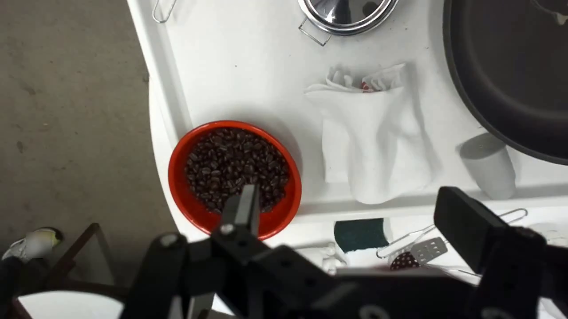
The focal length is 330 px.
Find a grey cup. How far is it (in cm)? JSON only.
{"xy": [490, 166], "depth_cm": 35.0}
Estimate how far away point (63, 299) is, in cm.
107.9
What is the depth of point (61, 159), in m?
1.38
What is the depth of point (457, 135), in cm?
38.5
